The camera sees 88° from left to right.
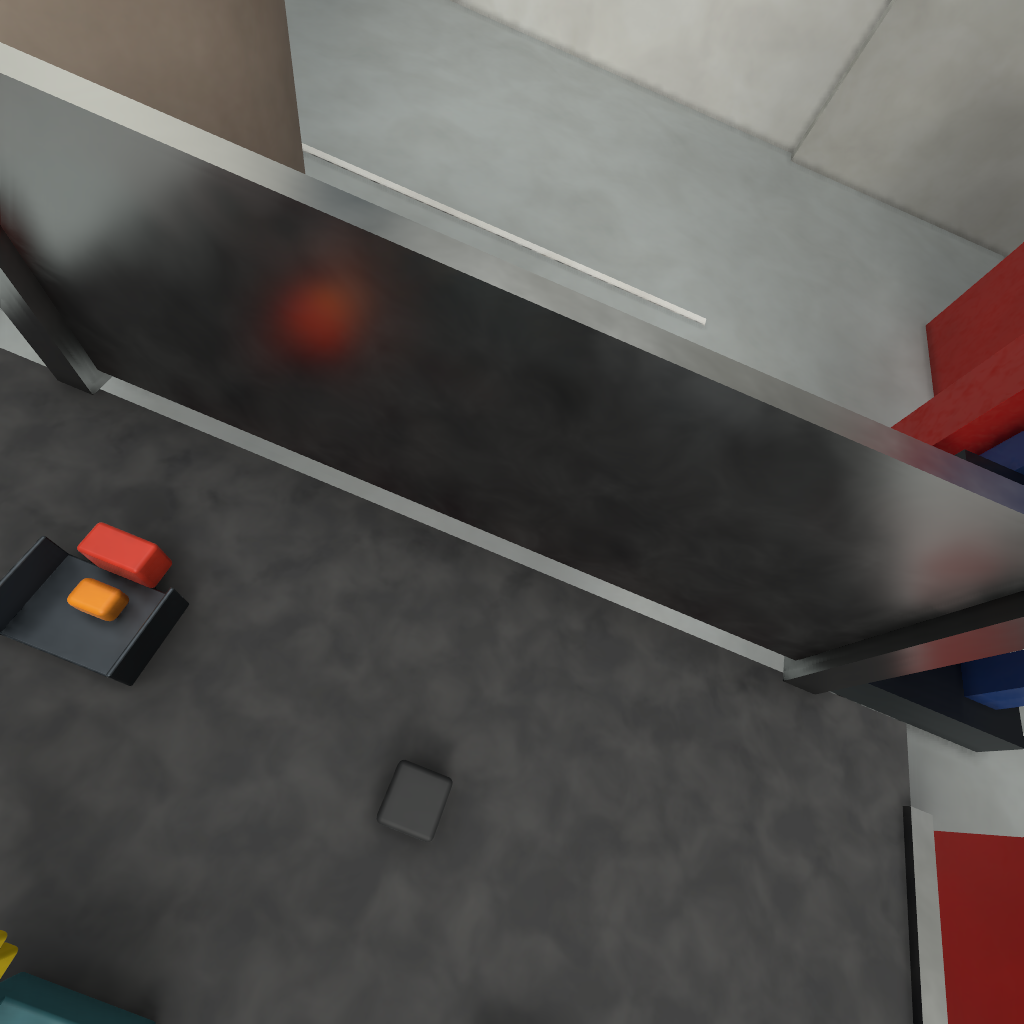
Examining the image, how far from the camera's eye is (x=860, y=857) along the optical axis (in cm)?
52.3

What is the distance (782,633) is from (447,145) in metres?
2.671

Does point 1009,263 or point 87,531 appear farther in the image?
point 1009,263

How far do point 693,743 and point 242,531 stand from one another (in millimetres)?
508

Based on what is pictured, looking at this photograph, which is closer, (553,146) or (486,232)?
(486,232)

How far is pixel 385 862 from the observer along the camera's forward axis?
437 mm

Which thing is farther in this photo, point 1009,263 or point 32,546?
point 1009,263

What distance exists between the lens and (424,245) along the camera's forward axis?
316 millimetres

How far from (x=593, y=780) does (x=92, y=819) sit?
414 millimetres

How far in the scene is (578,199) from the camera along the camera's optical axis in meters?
2.454

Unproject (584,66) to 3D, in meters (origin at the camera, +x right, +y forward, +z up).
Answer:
(0.426, 3.093, 2.615)

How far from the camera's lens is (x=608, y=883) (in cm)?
46.5

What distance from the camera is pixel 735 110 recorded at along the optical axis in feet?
10.134

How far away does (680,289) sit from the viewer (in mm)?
2310

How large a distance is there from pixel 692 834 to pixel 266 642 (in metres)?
0.441

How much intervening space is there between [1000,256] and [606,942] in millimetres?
4353

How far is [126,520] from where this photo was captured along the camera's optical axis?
51.6 cm

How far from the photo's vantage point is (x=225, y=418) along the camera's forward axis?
1.826ft

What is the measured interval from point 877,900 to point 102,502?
848 mm

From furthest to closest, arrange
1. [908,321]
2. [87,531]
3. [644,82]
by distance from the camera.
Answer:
[644,82]
[908,321]
[87,531]

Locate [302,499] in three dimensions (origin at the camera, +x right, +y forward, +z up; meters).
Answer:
(-0.225, 0.566, 0.013)

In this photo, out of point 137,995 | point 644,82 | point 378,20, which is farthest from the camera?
point 644,82

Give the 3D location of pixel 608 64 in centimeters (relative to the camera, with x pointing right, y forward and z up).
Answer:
(56.9, 310.6, 263.8)
